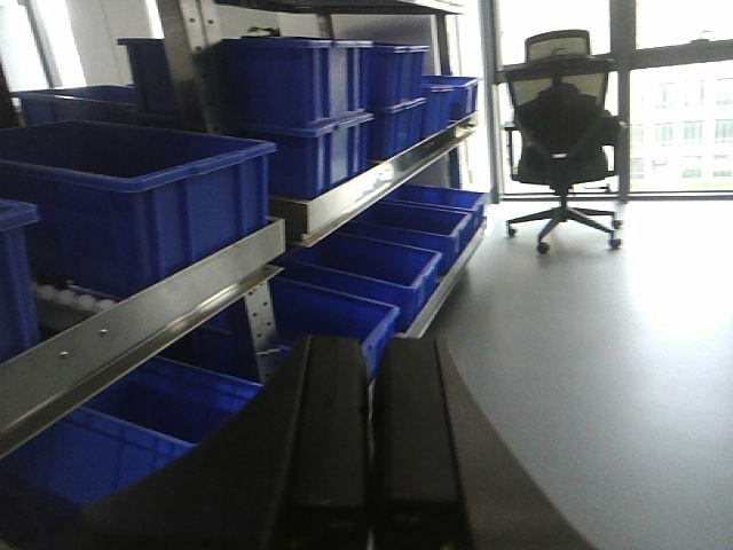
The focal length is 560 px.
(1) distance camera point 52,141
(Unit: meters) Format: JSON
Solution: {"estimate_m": 1.153}
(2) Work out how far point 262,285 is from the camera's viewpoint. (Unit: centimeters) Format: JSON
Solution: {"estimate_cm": 126.0}
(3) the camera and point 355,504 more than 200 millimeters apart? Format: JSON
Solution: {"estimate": false}
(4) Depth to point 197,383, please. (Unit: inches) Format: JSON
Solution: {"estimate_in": 46.6}
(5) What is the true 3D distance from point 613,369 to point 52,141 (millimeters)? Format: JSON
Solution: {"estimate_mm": 1718}
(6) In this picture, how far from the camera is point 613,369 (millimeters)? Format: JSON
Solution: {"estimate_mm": 1844}
